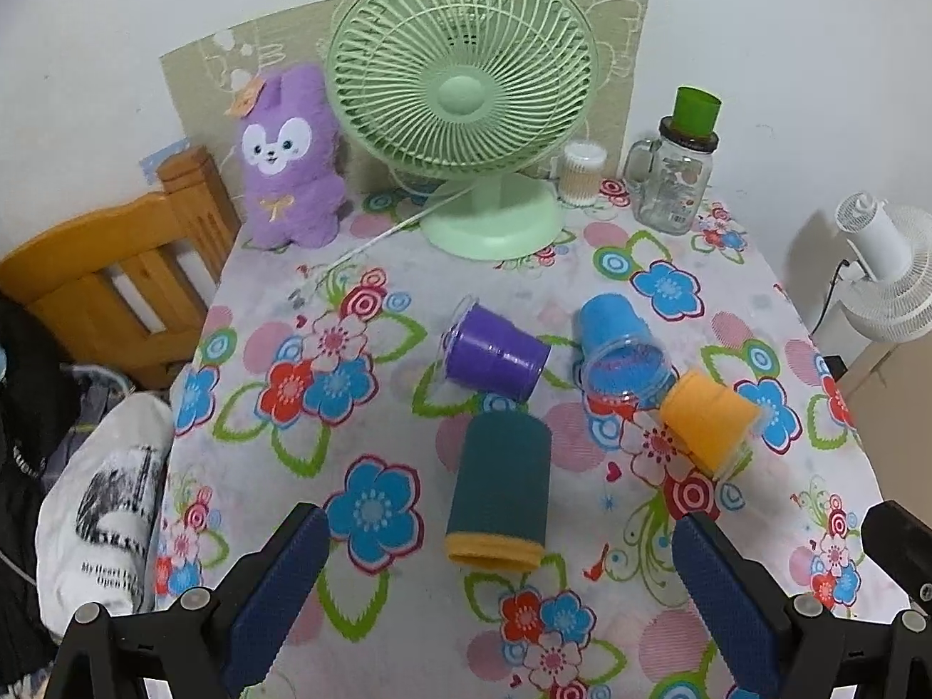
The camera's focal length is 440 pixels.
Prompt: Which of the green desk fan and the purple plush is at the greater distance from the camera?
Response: the purple plush

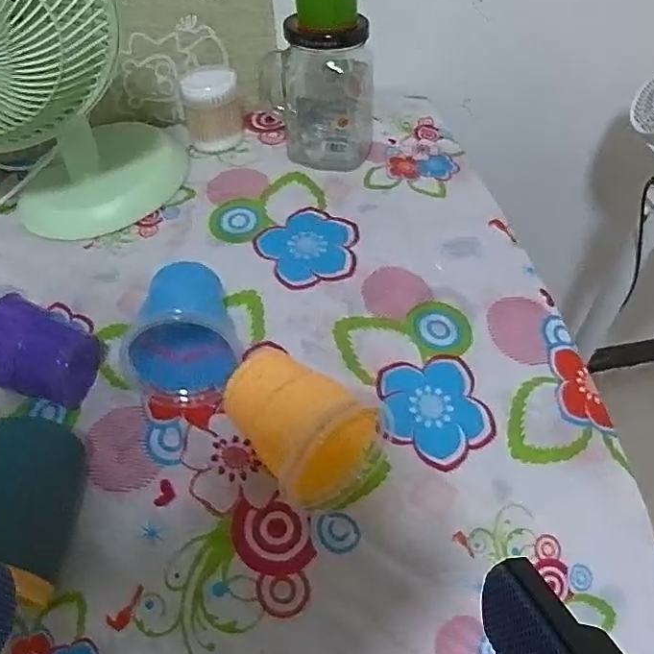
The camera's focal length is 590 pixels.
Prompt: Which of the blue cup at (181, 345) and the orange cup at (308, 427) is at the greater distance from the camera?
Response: the blue cup

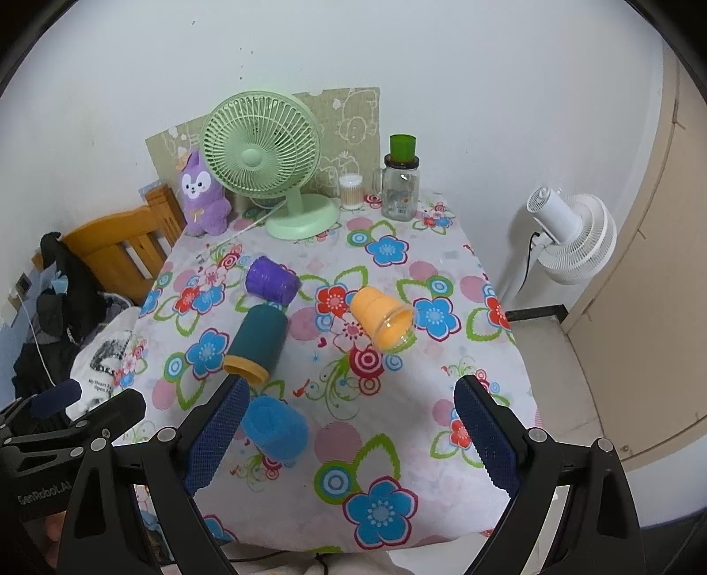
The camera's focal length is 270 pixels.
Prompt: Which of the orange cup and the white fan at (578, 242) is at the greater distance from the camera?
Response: the white fan

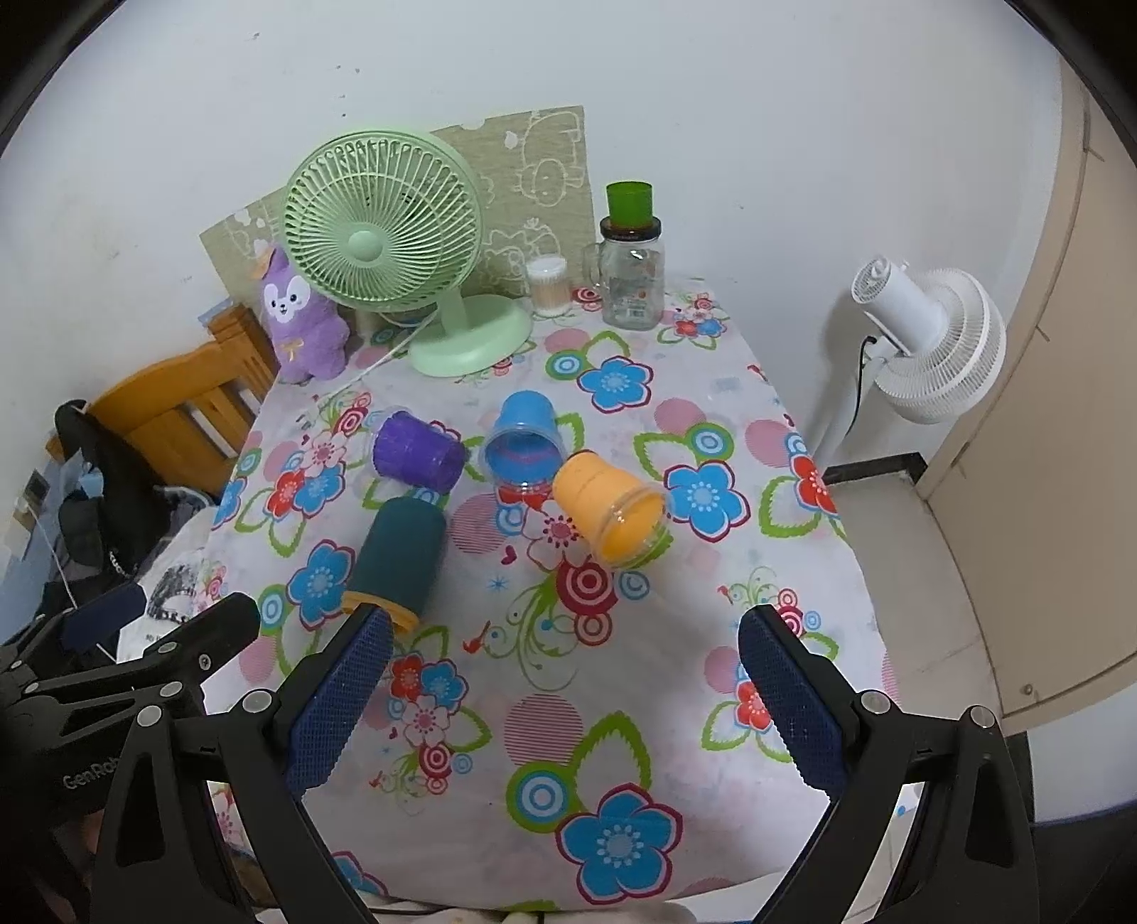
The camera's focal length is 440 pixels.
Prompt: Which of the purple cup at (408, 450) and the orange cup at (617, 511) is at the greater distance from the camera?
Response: the purple cup

